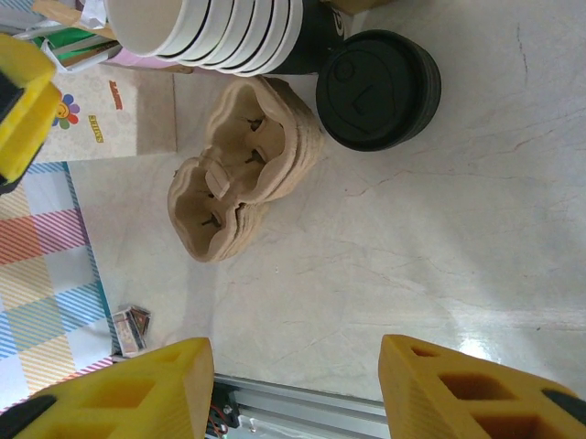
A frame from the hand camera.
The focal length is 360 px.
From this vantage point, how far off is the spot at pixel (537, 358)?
The depth is 11.8 inches.
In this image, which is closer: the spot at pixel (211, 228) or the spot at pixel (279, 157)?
That's the spot at pixel (279, 157).
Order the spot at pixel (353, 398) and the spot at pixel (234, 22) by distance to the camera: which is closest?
the spot at pixel (234, 22)
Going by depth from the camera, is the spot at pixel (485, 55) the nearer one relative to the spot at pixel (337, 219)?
yes
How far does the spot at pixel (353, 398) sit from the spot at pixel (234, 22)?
I'd say 16.1 inches.
